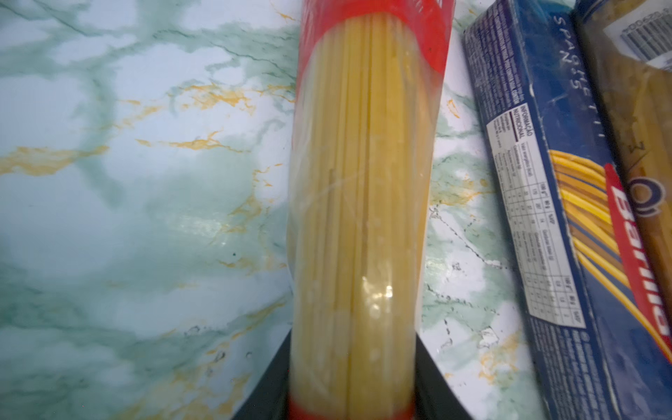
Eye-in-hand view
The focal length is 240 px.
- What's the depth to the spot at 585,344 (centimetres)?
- 10.2 cm
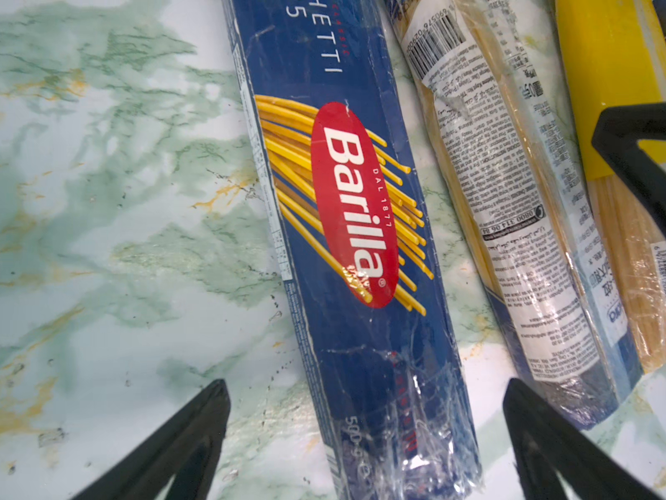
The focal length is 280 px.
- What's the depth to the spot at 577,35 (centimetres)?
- 16.1 cm
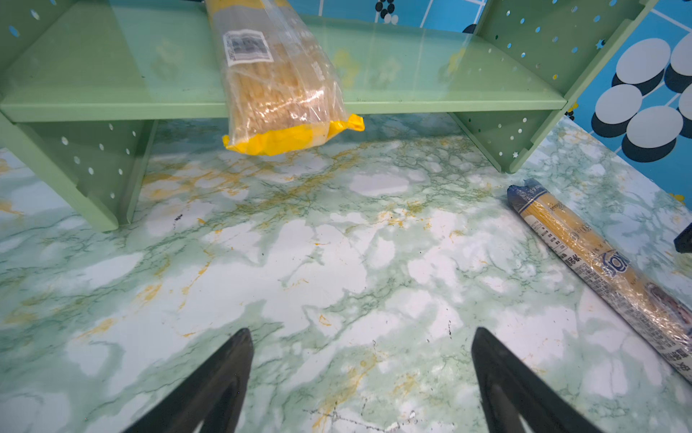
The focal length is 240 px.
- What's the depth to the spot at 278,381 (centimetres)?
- 18.2 cm
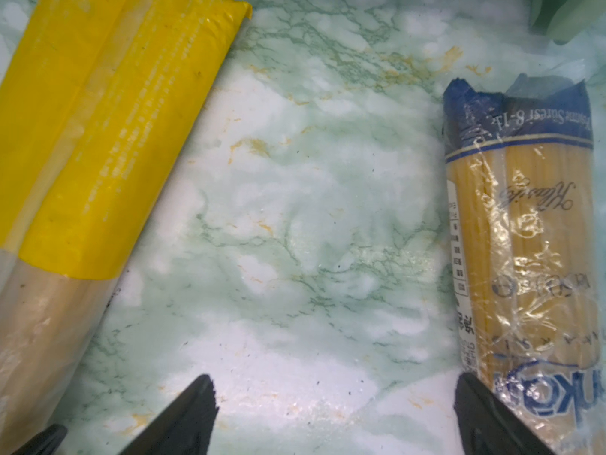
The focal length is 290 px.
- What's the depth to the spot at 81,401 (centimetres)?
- 17.0 cm
